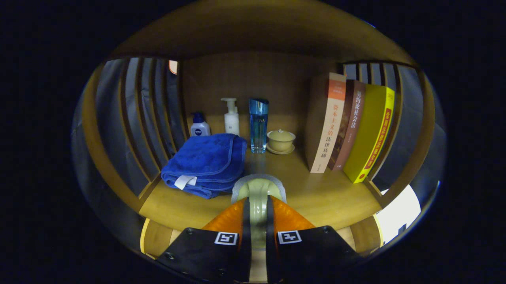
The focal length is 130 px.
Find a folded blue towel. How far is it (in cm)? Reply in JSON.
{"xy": [207, 163], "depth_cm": 25.5}
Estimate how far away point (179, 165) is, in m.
0.251
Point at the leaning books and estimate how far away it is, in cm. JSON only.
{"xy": [348, 126], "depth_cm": 25.1}
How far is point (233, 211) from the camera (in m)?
0.103
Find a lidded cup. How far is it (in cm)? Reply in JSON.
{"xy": [281, 141], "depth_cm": 37.2}
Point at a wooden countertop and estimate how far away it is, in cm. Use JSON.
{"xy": [323, 197], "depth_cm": 23.8}
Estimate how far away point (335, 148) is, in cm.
31.0
